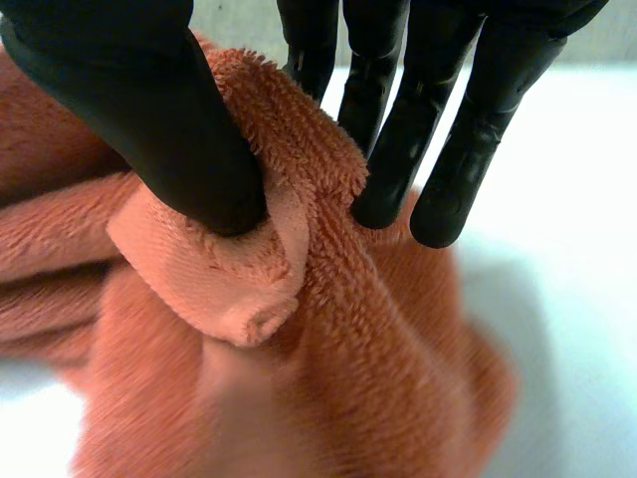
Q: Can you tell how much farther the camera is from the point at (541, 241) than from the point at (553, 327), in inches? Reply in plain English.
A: The point at (541, 241) is more remote from the camera than the point at (553, 327) by 1.8 inches.
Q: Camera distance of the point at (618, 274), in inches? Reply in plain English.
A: Relative to the camera, the point at (618, 274) sits at a depth of 6.8 inches.
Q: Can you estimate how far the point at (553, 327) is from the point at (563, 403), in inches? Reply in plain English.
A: Going straight from the point at (563, 403) to the point at (553, 327) covers 1.3 inches.
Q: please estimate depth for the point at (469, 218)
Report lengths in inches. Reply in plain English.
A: The range from the camera to the point at (469, 218) is 8.6 inches.
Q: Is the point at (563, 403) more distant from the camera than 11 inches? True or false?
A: False
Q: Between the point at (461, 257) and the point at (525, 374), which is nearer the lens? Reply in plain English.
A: Looking at the point at (525, 374) and the point at (461, 257), the camera sits closer to the point at (525, 374).
